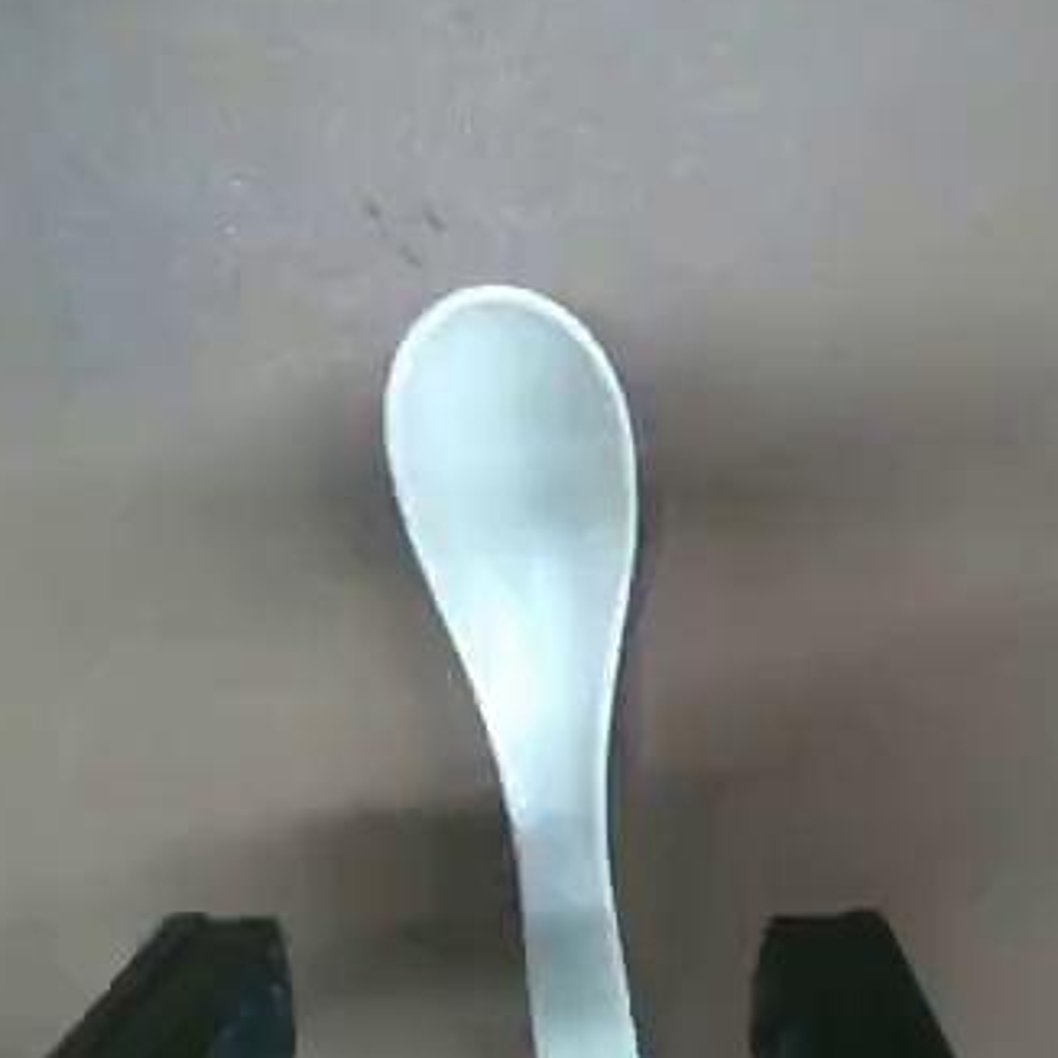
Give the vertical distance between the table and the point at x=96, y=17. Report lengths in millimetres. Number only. 0
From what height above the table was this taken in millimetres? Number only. 196
